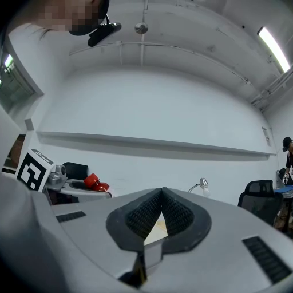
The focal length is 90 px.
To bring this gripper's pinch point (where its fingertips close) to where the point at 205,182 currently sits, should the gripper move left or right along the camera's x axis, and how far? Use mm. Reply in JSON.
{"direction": "right", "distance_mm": 378}

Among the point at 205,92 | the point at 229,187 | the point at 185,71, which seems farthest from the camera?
the point at 185,71

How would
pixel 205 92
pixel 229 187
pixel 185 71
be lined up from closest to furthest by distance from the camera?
pixel 229 187, pixel 205 92, pixel 185 71

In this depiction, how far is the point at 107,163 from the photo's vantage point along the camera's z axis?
0.95 meters

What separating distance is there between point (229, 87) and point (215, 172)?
7.332ft

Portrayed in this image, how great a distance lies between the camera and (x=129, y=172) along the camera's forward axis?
926 mm

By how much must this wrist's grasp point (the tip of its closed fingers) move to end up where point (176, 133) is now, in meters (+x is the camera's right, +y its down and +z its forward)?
(0.313, -0.197, 0.808)

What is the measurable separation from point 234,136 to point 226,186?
0.80 metres

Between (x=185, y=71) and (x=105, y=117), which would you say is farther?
(x=185, y=71)

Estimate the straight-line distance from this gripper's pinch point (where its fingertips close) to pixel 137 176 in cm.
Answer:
86.2

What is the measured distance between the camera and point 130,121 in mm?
959

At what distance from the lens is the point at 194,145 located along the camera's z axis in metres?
0.94

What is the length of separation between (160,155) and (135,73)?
1483 millimetres

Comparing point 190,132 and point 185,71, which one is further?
point 185,71

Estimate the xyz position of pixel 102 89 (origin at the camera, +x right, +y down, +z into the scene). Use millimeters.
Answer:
(-714, -873, 1153)

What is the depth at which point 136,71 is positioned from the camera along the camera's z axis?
1.31 meters

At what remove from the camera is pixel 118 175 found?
91.9cm

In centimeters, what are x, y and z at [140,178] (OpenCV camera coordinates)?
(-6.4, 34.2, 91.0)

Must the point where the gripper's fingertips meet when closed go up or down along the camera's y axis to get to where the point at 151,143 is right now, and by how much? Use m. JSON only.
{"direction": "up", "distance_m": 0.088}

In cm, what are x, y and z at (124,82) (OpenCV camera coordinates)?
(-37.6, -101.7, 119.9)

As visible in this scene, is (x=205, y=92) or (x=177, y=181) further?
(x=205, y=92)

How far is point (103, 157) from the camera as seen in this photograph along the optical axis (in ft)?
3.20

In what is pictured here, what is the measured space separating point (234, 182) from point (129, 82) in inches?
90.62

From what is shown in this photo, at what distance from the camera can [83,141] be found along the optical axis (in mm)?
1033

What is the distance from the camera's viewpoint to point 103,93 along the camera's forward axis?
1.12 metres

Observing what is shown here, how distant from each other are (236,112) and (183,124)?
1.41 m

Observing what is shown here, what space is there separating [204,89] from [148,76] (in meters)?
1.08
